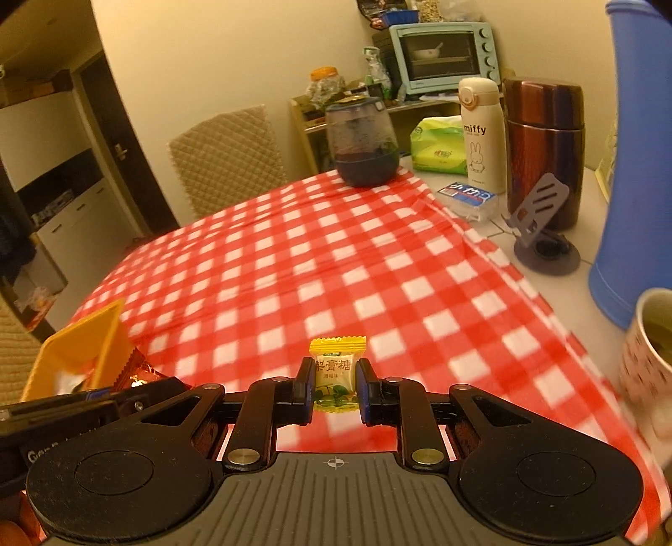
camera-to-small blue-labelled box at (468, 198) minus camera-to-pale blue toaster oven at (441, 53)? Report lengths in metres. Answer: -0.526 metres
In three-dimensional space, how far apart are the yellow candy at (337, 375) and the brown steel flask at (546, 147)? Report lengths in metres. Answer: 0.364 metres
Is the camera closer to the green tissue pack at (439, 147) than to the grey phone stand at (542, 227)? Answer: no
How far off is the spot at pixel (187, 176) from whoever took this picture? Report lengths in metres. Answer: 1.110 metres
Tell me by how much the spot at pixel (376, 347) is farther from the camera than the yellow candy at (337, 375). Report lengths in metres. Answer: 0.150 metres
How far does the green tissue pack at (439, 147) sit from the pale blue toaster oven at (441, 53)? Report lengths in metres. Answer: 0.807 metres
